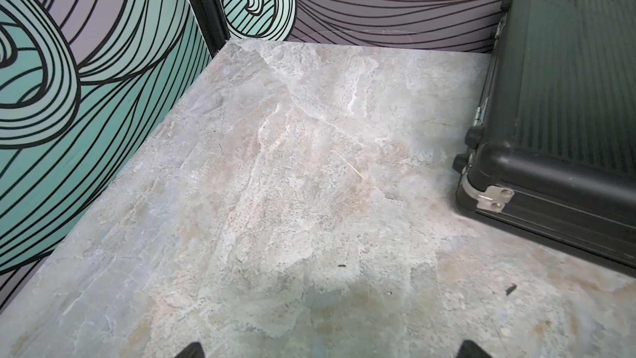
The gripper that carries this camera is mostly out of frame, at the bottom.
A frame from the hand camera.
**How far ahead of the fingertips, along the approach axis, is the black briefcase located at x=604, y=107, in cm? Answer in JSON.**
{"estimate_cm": 11.7}

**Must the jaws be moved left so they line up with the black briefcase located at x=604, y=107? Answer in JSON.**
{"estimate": false}

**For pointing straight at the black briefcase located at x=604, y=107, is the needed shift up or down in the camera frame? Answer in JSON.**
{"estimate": "up"}

